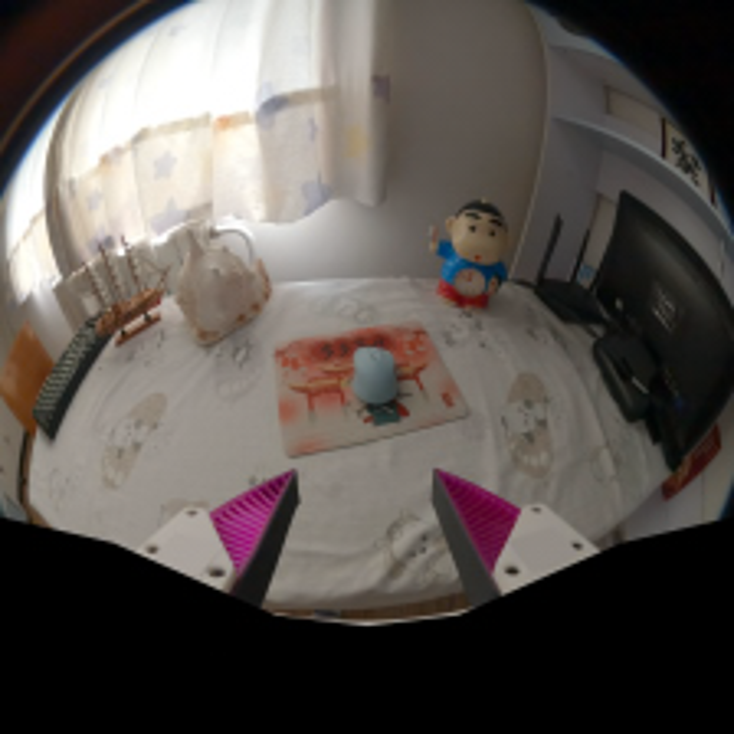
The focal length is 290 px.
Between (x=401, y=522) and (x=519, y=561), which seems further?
(x=401, y=522)

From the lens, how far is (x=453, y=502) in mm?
113

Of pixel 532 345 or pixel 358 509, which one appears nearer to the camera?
pixel 358 509

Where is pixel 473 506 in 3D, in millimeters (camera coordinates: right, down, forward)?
(46, 61, 109)

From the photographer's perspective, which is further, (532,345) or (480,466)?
(532,345)

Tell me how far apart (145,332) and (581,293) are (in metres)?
1.08

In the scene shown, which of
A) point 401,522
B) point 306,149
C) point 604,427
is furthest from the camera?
point 306,149

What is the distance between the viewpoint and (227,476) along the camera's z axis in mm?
311

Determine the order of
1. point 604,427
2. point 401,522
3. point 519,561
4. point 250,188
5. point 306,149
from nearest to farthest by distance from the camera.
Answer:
point 519,561 < point 401,522 < point 604,427 < point 306,149 < point 250,188

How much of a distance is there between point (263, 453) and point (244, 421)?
0.06 metres

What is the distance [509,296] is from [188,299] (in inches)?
26.81

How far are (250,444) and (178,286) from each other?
13.04 inches

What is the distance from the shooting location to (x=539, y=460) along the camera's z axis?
344mm

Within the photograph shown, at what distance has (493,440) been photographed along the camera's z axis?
0.37 metres

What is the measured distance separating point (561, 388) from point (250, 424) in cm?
51.9

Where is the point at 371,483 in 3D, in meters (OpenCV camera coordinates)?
(0.005, 0.141, 0.325)

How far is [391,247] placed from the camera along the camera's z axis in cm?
76.4

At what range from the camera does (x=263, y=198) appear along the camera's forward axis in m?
0.55

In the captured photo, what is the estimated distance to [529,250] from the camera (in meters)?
0.75

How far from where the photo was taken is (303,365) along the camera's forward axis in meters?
0.44

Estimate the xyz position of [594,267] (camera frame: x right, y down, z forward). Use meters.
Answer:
(0.756, -0.329, 0.676)

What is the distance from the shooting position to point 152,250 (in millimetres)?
566

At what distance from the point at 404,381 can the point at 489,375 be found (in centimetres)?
14.8
